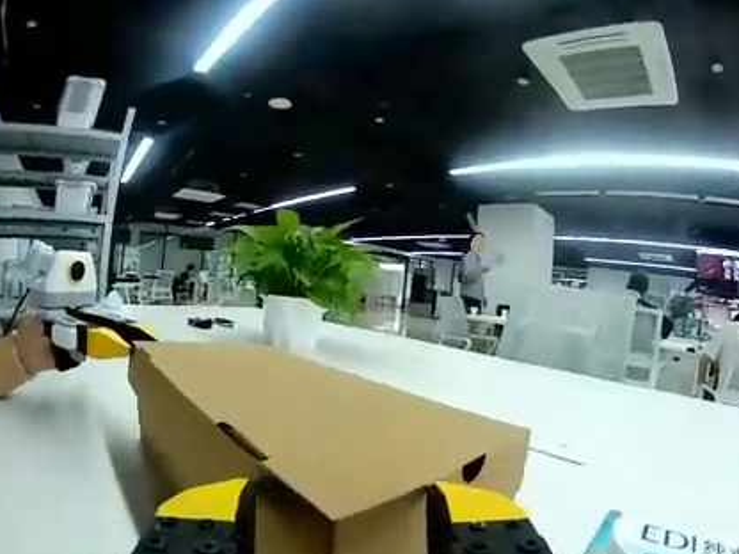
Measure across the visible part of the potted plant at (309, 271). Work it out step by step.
True size ≈ 25.9 cm
Edge pixels: (260, 294), (360, 249)
Size in pixels = √((360 - 260)² + (294 - 249)²) = 110 px
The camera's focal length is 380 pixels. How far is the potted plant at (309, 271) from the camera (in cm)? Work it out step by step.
Distance from the camera = focal length × true size / size in pixels = 380 × 25.9 / 110 = 89.5 cm
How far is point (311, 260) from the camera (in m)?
0.85
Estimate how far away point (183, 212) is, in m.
5.26
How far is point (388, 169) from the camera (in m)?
4.39
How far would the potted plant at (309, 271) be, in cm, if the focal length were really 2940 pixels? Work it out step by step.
Distance from the camera = focal length × true size / size in pixels = 2940 × 25.9 / 110 = 692.2 cm
